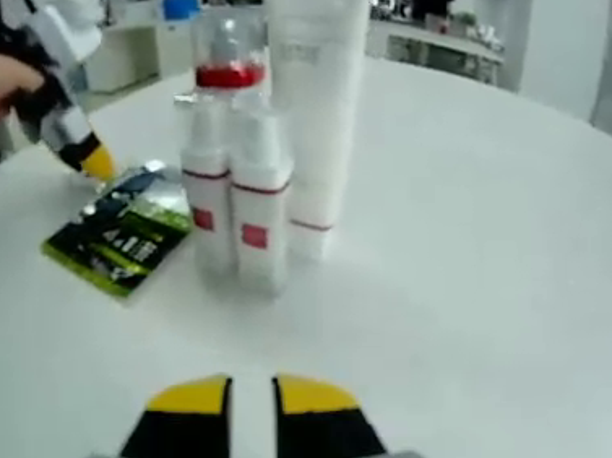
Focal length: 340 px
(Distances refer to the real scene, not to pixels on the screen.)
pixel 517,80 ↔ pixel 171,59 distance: 2.792 m
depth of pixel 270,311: 0.214 m
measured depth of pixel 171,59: 2.539 m
